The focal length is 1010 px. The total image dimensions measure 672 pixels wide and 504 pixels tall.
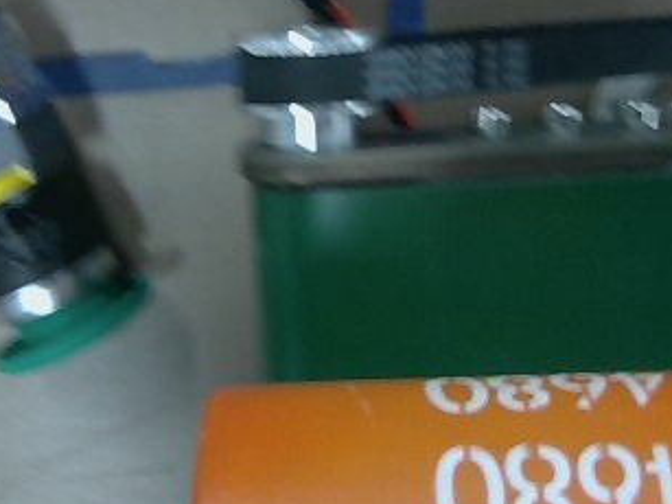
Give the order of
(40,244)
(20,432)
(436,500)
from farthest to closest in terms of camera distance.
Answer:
(20,432), (40,244), (436,500)

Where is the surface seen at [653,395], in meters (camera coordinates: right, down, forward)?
(0.043, 0.019, 0.135)

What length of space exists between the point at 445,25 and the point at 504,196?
0.077 metres

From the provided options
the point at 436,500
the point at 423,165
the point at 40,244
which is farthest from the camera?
the point at 40,244

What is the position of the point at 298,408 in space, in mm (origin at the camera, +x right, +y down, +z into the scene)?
(-5, 20, 132)

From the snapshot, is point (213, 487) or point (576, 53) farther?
point (576, 53)

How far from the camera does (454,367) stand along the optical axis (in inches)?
7.63

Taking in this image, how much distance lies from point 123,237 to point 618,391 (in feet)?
0.508

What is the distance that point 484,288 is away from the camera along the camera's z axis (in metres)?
0.189

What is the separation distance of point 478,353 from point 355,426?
0.068 meters

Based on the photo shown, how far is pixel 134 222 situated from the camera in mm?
258

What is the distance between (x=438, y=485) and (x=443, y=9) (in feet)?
0.493

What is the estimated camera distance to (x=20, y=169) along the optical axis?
216mm

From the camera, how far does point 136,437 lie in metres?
0.273

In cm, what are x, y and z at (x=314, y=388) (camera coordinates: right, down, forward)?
(-0.3, 1.8, 13.7)

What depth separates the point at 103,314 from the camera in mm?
231

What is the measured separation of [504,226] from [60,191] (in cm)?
10.1

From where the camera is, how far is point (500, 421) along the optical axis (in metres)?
0.130

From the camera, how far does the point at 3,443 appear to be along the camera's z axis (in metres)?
0.272

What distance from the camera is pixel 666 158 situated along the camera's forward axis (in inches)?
7.23

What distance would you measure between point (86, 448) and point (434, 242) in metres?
0.131

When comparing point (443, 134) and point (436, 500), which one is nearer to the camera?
point (436, 500)
